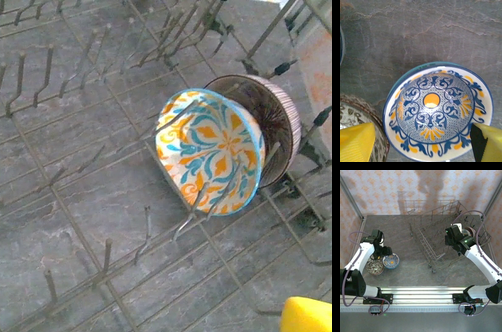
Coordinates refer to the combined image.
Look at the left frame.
sideways + vertical offset from gripper axis to the dark striped bowl at pixel (277, 116)
Right: 0.124 metres / up: 0.005 metres
Which side of the fingers is the orange-and-teal bowl at pixel (210, 151) on, and how far over?
Right: 0.082 metres
How far laterally do the gripper fingers have to travel to be aligned with the dish rack at pixel (29, 159)?
Left: 0.111 metres
From this vantage point, how far off is the orange-and-teal bowl at pixel (210, 151)?
0.352 metres
How far does the hand have to reach forward to get level with the dark striped bowl at pixel (277, 116)?
0.212 metres
